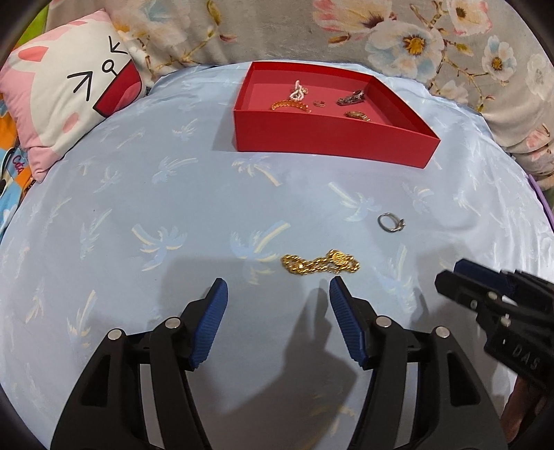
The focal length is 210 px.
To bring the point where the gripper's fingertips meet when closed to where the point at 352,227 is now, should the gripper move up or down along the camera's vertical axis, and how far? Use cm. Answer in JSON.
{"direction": "up", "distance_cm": 3.2}

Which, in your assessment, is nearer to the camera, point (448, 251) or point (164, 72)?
point (448, 251)

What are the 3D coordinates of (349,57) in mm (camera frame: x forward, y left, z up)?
(384, -180, 414)

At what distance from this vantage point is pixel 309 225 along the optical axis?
0.162 m

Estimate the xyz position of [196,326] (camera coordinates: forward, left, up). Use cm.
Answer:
(7.3, 3.2, -4.1)

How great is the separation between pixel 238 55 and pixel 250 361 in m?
0.568

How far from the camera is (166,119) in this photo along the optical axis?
26.7cm

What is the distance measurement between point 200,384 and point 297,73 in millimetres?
456

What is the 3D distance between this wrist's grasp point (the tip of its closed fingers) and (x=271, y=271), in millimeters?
9

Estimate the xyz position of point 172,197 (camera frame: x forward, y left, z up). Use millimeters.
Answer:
(173, 93, 24)

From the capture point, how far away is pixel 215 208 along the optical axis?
6.60 inches

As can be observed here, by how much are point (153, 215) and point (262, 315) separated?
12.2 centimetres

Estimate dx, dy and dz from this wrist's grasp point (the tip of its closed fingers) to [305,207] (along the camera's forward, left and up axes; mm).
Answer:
(42, -23, 48)

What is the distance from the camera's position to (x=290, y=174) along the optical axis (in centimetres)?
19.7

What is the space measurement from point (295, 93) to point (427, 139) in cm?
21.6

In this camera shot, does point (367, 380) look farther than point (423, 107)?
No

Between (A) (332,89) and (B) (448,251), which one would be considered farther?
(A) (332,89)

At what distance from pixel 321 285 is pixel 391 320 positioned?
6.4 cm

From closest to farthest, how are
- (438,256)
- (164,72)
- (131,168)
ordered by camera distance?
(438,256) → (131,168) → (164,72)

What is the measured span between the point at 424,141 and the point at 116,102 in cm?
56.4

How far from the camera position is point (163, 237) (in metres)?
0.148

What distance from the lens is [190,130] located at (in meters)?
0.245

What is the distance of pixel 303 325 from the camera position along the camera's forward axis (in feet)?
0.386

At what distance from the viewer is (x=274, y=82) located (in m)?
0.345

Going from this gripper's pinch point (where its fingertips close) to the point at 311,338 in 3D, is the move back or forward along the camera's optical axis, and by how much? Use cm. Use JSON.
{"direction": "back", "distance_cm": 1.8}

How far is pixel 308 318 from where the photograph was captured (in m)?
0.121

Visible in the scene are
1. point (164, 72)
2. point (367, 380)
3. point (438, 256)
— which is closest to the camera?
point (367, 380)
